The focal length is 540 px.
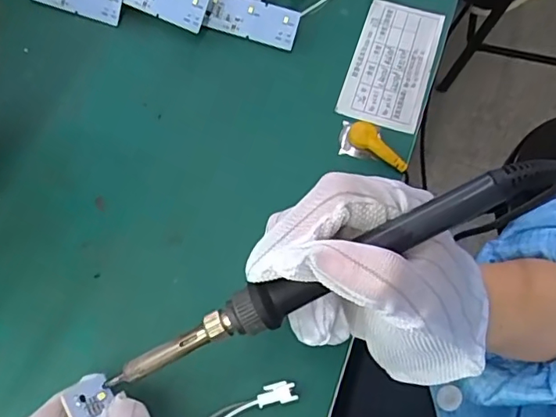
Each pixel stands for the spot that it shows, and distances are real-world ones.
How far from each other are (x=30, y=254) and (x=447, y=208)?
21.8cm

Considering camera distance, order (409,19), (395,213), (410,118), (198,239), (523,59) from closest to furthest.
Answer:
1. (395,213)
2. (198,239)
3. (410,118)
4. (409,19)
5. (523,59)

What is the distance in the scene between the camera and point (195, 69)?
342mm

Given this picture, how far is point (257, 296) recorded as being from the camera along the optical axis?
0.719ft

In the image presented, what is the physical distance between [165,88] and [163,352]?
0.571 ft

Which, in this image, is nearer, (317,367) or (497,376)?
(317,367)

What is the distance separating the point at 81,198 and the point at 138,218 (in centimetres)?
3.6

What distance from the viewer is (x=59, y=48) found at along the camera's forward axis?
1.149 feet

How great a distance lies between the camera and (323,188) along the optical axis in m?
0.219

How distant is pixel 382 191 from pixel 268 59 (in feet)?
0.547

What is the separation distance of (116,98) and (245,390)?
0.194 metres

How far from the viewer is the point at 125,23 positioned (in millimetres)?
359

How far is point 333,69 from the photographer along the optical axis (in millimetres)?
364

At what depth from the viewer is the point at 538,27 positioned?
4.300 feet

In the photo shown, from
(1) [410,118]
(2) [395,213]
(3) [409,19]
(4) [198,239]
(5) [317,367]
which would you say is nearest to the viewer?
(2) [395,213]

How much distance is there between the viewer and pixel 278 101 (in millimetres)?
338

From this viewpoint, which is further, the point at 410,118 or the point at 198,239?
the point at 410,118

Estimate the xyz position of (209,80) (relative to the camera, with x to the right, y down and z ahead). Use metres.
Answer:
(-0.043, -0.081, 0.339)

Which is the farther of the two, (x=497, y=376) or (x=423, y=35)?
(x=423, y=35)

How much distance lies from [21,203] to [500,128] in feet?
3.905

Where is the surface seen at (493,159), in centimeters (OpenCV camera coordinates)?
(47.4, -10.8, 121.9)

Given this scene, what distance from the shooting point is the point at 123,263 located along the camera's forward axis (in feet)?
0.964

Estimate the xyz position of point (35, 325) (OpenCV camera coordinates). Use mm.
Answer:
(-127, 62, 280)
